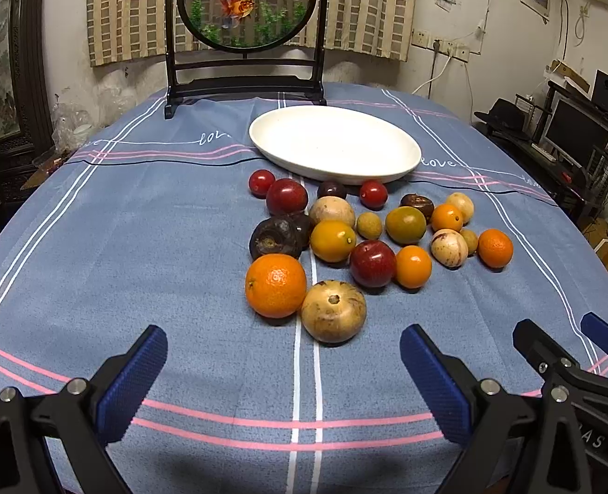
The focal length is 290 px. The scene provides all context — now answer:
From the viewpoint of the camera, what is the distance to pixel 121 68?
955 millimetres

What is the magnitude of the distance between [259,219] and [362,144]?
249 mm

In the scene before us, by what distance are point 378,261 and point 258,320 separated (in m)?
0.10

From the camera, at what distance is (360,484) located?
0.373ft

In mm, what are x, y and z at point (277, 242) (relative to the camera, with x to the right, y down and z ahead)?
(-22, -4, 232)

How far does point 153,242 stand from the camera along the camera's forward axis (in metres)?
0.25

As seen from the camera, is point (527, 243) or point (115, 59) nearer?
point (527, 243)

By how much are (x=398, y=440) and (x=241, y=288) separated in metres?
0.16

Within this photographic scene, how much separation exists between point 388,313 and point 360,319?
4.5 centimetres

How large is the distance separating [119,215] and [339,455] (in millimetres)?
311

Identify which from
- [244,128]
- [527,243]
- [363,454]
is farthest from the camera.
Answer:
[244,128]

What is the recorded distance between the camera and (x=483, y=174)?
41.6cm

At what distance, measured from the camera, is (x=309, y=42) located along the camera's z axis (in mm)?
962

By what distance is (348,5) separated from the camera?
34.03 inches

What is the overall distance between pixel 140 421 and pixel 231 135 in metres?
0.41

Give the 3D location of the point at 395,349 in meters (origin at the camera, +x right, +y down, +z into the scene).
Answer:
(0.068, 0.074, 0.191)

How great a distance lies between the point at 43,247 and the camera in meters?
0.22

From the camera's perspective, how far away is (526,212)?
0.36 meters

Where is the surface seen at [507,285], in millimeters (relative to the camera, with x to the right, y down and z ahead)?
(220, 41, 249)

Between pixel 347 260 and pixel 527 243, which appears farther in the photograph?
pixel 527 243

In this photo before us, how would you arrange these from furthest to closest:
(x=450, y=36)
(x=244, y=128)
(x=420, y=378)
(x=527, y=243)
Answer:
(x=450, y=36) → (x=244, y=128) → (x=527, y=243) → (x=420, y=378)

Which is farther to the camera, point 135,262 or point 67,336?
point 135,262

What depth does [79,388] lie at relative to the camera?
0.183 feet
